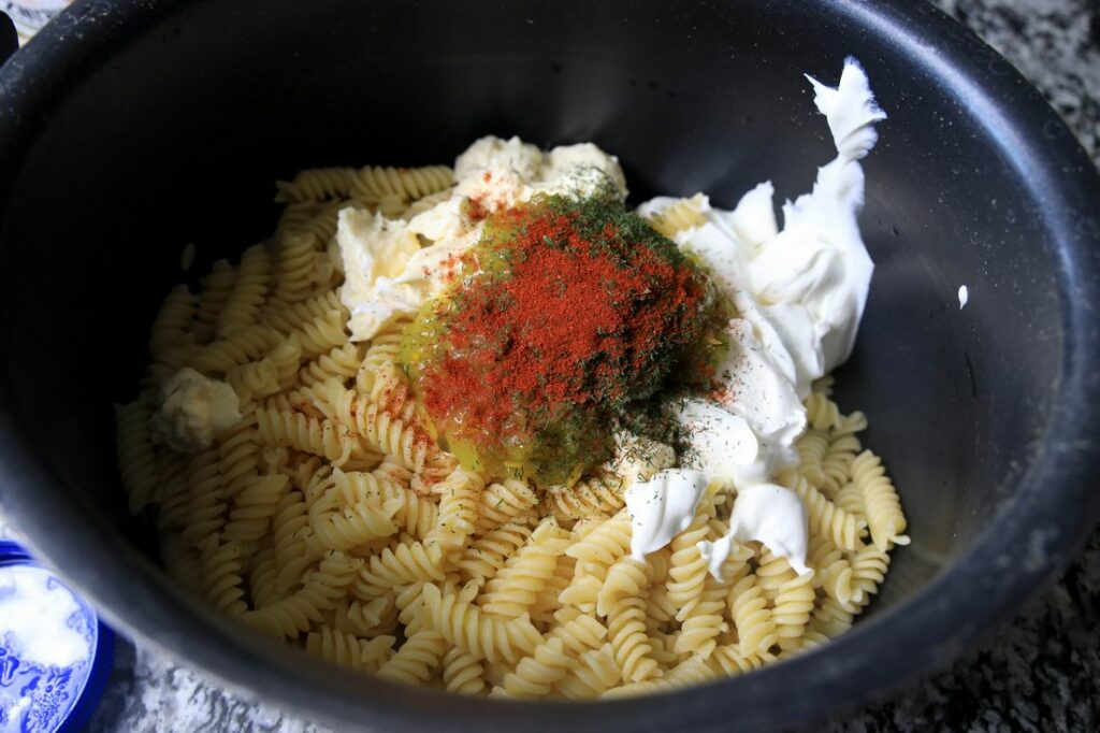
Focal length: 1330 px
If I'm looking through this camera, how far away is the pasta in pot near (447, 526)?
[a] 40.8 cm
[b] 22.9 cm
[a]

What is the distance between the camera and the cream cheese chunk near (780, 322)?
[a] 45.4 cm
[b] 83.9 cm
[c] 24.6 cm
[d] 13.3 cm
[a]

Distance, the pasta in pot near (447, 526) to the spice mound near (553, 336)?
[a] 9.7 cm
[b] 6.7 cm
[b]

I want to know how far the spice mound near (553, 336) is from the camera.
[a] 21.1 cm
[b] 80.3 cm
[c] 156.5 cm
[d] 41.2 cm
[d]

